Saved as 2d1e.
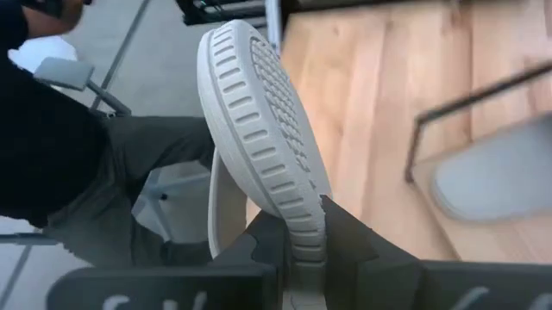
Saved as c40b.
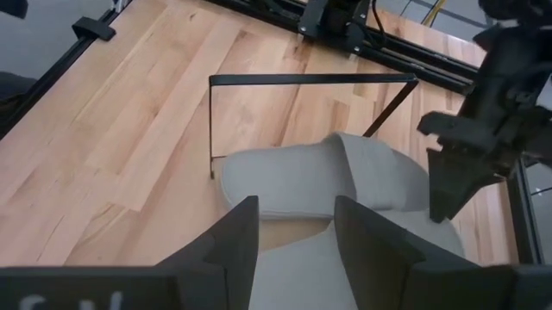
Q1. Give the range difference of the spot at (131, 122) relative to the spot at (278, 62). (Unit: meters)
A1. -0.107 metres, approximately.

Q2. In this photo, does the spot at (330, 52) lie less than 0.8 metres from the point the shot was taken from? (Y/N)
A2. Y.

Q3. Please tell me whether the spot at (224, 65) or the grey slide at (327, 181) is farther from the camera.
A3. Looks like the spot at (224, 65).

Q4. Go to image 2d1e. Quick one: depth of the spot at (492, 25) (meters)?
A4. Maybe 0.446 metres.

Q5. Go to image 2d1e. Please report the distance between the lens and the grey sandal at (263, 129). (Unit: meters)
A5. I'd say 0.079 metres.

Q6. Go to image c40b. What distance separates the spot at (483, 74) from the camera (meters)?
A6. The camera is 0.273 metres from the spot at (483, 74).

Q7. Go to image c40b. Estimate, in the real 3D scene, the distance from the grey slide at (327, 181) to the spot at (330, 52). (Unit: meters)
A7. They're about 0.319 metres apart.

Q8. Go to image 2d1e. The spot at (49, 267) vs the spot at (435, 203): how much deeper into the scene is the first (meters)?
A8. The spot at (49, 267) is 1.171 metres farther back.

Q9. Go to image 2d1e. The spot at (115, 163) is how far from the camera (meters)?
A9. 0.818 metres.

